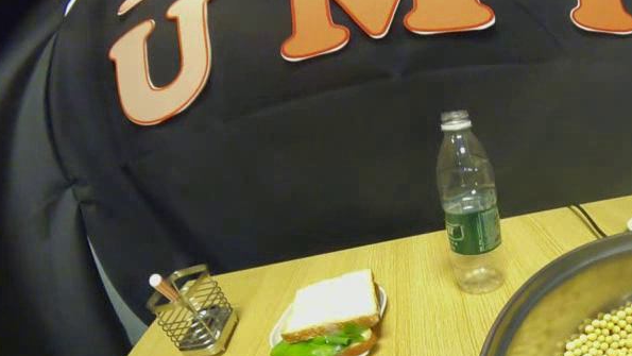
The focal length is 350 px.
is the spot at pixel column 526, row 58 closer than 70 cm to the camera
Reply YES or NO.
Answer: YES
Locate a bottle and estimate the distance from the camera (centimetres). Not visible? Then just say "NOT_FOUND".
Answer: column 465, row 201, 30.0 cm
camera to the spot at pixel column 460, row 86 longer than camera to the spot at pixel column 267, row 327? Reply YES or NO.
Answer: YES
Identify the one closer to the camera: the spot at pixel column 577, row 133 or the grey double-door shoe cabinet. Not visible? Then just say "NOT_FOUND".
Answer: NOT_FOUND
